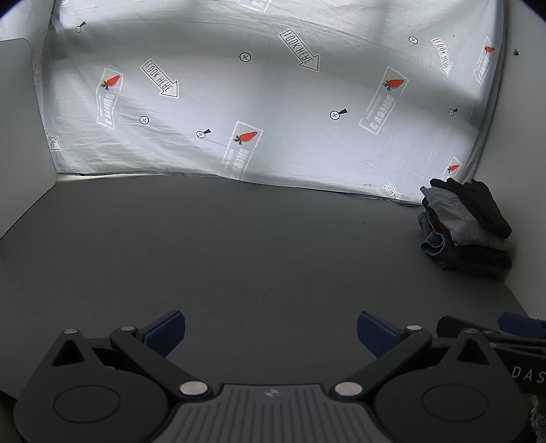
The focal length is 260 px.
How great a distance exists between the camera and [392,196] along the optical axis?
0.944 m

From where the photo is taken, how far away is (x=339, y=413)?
0.150 ft

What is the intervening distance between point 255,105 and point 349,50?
1.064ft

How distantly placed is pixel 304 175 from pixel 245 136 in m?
0.239

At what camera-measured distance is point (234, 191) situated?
78.2 centimetres

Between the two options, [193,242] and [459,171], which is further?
[459,171]

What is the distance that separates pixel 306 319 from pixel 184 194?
19.33 inches

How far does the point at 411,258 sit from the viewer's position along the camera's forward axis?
0.654 metres

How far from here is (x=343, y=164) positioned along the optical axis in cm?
82.4

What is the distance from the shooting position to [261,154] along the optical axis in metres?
0.790

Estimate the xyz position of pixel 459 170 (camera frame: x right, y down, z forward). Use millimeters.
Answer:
(807, -246, 910)

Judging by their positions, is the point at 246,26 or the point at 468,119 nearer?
the point at 246,26

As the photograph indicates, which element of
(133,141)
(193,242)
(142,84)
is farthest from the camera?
(133,141)

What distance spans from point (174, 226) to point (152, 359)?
0.551 m

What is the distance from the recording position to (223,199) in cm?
72.8

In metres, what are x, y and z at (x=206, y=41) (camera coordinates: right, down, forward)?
(-0.176, -0.499, 0.573)

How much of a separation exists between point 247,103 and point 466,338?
2.407 feet

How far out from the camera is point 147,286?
42.4 cm

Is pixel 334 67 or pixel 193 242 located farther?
pixel 334 67

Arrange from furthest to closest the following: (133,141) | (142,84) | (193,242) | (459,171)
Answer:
(459,171), (133,141), (142,84), (193,242)

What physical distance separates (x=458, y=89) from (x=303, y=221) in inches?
29.89

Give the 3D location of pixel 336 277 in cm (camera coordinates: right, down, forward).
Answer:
(13.5, 11.7, 53.8)

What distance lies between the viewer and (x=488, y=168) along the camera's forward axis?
777 mm
